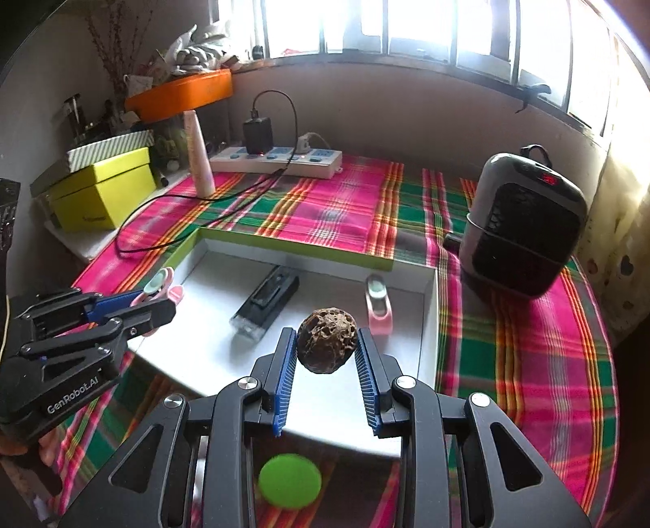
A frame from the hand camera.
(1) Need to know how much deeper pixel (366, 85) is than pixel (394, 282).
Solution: Approx. 18.7 cm
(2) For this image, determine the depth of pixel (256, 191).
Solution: Approx. 36.4 cm
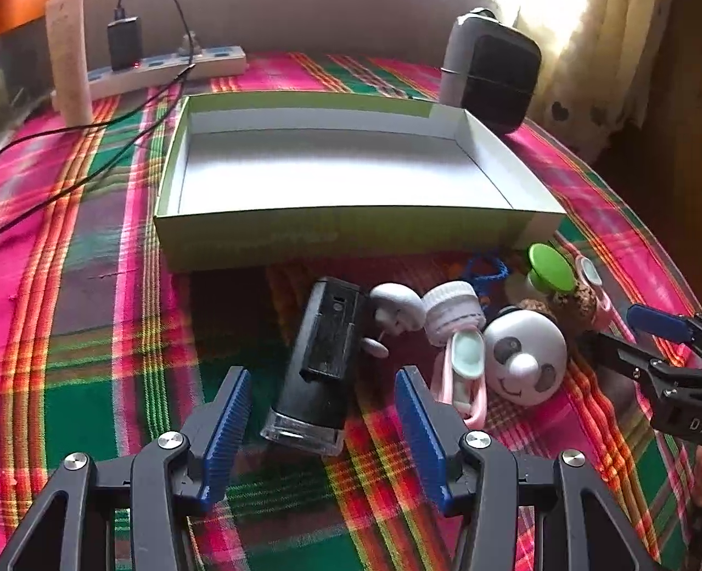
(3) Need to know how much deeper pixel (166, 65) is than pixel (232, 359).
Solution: Approx. 16.3 cm
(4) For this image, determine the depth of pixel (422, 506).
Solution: Approx. 10.4 cm
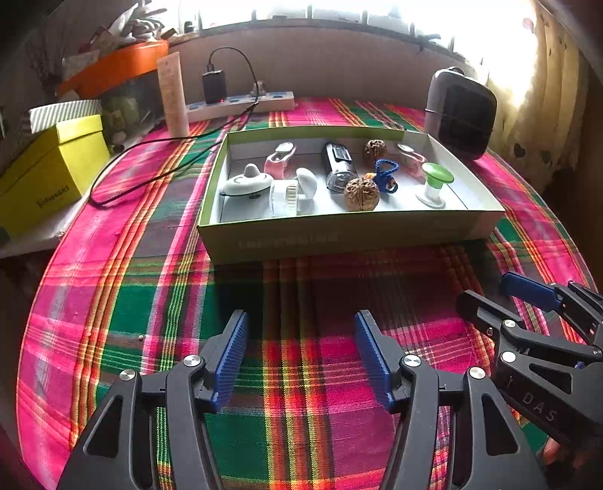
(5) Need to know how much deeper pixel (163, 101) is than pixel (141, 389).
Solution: Approx. 19.0 cm
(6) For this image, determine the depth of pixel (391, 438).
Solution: Approx. 8.3 cm
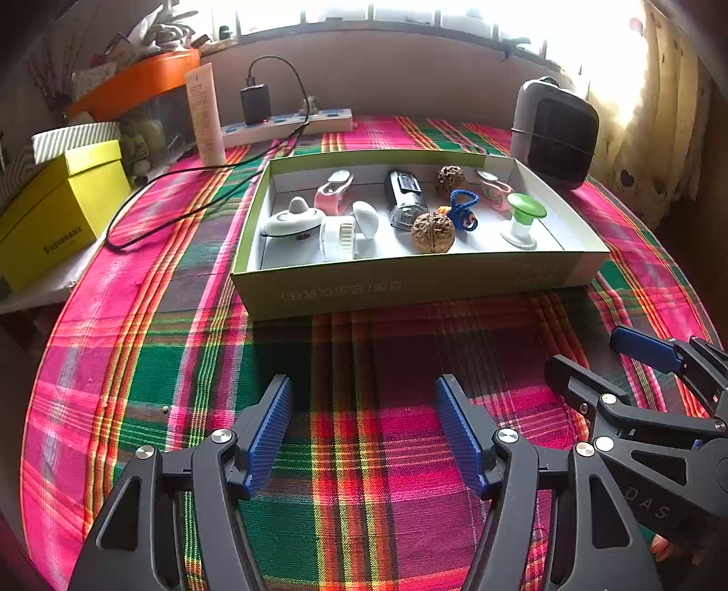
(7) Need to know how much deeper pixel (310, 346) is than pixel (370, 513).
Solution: Approx. 4.8 cm
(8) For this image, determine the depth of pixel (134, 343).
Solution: Approx. 13.5 cm
